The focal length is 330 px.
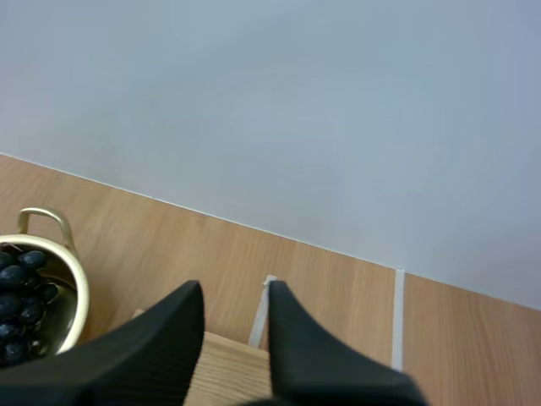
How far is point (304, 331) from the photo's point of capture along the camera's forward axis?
0.082 metres

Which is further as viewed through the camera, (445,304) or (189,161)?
(445,304)

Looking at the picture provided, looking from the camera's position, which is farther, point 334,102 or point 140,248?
point 140,248

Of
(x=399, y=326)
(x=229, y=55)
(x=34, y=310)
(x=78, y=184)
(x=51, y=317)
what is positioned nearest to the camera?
(x=229, y=55)

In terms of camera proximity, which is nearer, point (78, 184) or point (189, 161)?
point (189, 161)

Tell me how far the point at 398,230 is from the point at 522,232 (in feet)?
0.385

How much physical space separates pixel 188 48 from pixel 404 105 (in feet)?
0.567

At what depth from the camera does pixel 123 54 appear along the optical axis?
0.899 ft

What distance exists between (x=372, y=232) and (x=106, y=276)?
32.2 centimetres

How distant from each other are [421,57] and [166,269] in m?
0.346

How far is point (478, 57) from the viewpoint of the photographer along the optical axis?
8.16 inches

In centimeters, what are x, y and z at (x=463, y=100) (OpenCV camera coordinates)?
(13.6, -7.6, 23.2)

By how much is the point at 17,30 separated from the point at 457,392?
0.566 meters

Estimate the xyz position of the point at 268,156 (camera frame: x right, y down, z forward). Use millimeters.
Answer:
(-4, -50, 331)

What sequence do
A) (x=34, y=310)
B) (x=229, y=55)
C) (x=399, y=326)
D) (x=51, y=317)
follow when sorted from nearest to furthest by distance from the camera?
(x=229, y=55) → (x=34, y=310) → (x=51, y=317) → (x=399, y=326)

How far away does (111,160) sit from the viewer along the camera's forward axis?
0.410 metres

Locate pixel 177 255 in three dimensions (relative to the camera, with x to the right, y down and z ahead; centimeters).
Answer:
(-12.1, 6.2, 41.7)

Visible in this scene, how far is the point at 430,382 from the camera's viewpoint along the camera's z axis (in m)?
0.365

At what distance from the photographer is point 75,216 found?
429 mm

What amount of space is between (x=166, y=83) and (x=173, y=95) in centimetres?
1.2

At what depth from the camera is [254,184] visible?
37.5cm

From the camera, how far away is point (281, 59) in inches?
9.55

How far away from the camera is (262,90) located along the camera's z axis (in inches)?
10.58
